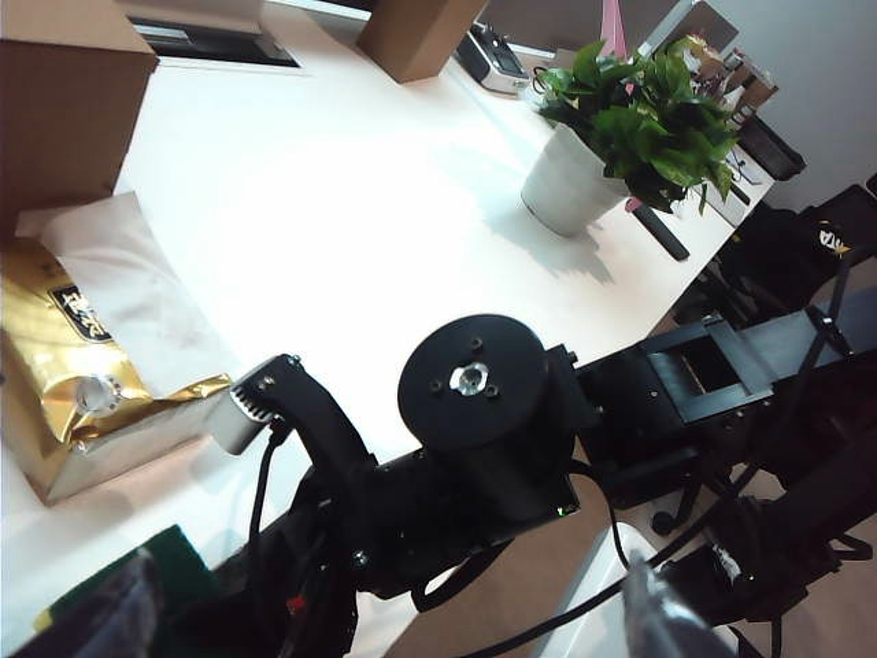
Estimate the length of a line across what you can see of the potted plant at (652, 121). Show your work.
Actual span ≈ 23.6 cm
Edge pixels: (544, 148), (718, 105)
Span in pixels = √((718 - 544)² + (148 - 105)²) = 179 px
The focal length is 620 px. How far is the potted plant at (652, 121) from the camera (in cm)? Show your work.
Depth = focal length × actual span / span in pixels = 620 × 23.6 / 179 = 81.7 cm
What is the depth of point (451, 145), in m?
0.946
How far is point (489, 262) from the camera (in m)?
0.777
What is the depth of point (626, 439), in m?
0.276
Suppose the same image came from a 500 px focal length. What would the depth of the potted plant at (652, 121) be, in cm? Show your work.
Depth = focal length × actual span / span in pixels = 500 × 23.6 / 179 = 65.9 cm
